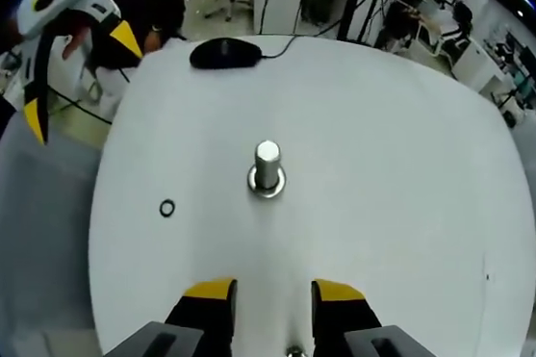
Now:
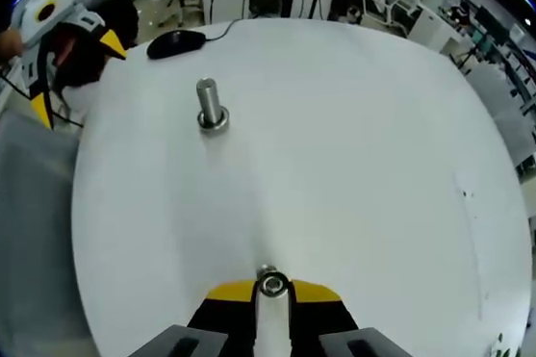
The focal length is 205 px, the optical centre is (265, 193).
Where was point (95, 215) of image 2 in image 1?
[115, 250]
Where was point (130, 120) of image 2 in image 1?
[162, 145]
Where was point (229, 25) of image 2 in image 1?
[288, 43]
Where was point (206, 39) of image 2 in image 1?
[261, 56]
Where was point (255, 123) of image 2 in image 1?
[309, 185]
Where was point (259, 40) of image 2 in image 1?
[320, 68]
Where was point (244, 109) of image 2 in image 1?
[299, 163]
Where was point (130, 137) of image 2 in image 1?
[160, 168]
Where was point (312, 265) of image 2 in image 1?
hidden
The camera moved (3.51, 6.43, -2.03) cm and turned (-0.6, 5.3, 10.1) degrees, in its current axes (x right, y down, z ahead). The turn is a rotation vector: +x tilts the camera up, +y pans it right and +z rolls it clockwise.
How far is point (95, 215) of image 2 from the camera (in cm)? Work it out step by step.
Match in image 1: (115, 250)
Lens distortion: too large to triangulate
Estimated depth ≈ 18.0 cm
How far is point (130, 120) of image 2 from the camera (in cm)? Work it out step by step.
Match in image 1: (162, 145)
Lens distortion: too large to triangulate
Estimated depth ≈ 22.2 cm
